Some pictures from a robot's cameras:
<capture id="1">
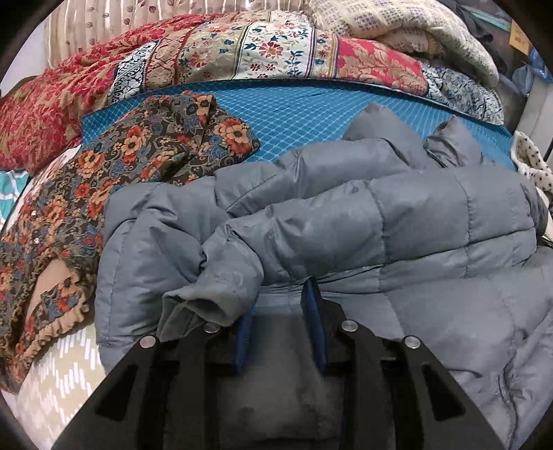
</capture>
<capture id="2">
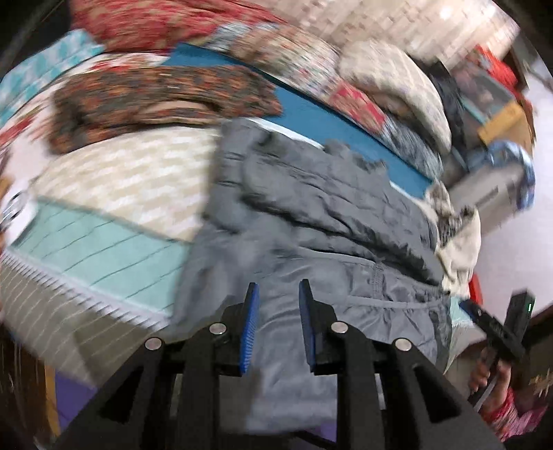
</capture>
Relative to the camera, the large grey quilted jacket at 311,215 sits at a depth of 24 centimeters.
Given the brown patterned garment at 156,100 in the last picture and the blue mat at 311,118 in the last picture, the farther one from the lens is the blue mat.
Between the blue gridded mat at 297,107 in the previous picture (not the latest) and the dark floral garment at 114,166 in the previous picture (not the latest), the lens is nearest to the dark floral garment.
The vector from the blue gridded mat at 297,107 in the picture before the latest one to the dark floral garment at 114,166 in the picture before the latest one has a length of 25 centimeters.
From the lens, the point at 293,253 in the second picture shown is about 23 centimeters away.
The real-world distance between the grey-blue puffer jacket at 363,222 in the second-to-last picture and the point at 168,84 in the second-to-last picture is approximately 44 centimeters.
